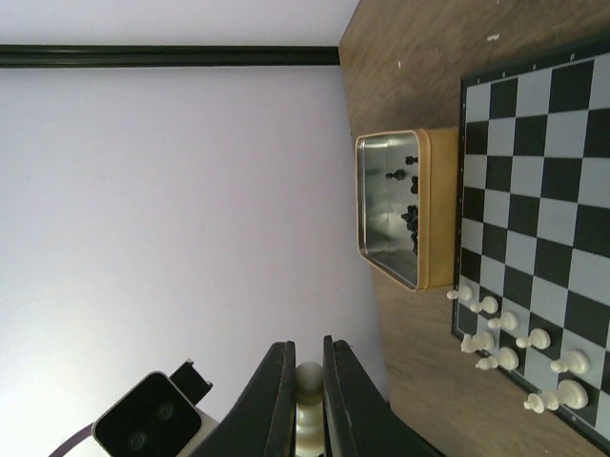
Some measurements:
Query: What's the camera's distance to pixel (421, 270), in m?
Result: 0.405 m.
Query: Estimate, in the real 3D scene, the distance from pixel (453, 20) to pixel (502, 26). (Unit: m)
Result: 0.078 m.
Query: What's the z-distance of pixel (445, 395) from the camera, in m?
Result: 0.483 m.
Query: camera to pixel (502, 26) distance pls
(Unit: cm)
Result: 32.9 cm.
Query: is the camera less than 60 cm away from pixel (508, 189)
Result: Yes.
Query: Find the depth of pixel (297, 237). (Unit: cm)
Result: 73.6 cm.
